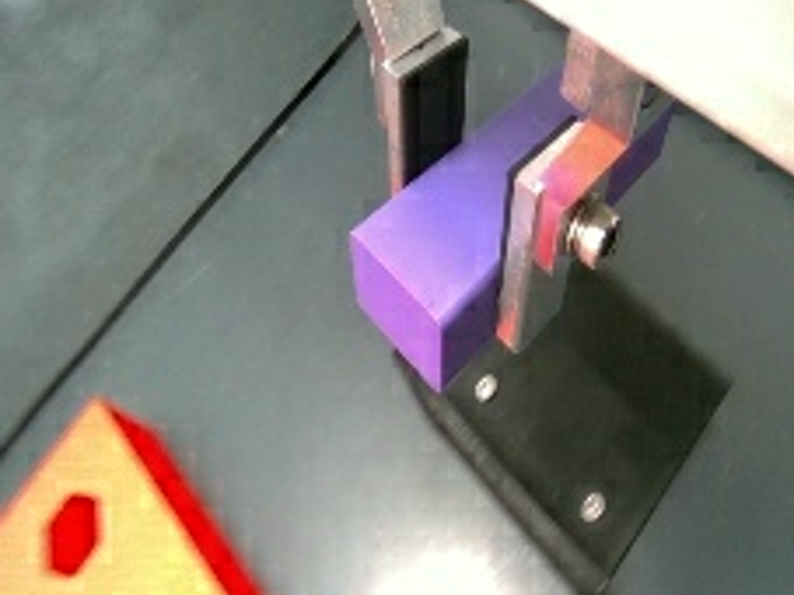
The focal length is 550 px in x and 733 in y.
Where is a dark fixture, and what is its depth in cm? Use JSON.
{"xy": [582, 446], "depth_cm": 29.5}
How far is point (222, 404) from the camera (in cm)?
35.4
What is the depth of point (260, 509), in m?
0.329
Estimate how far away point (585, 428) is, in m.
0.297
